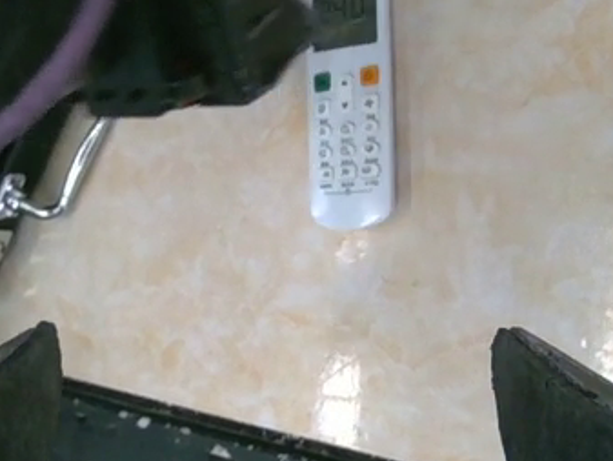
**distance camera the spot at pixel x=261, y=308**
18.1 in

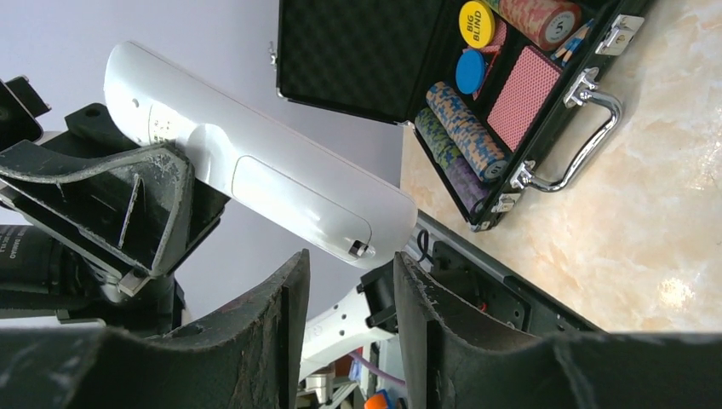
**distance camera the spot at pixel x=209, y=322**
3.1 in

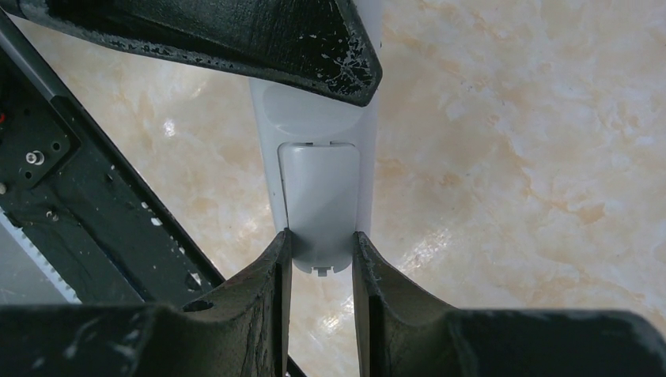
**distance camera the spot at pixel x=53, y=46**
11.9 in

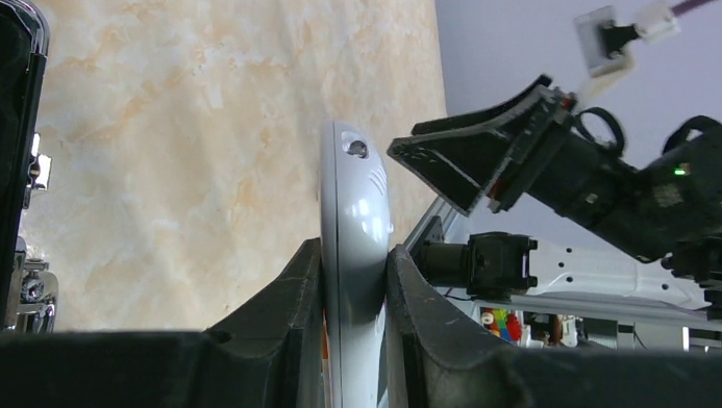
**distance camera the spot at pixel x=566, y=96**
11.6 in

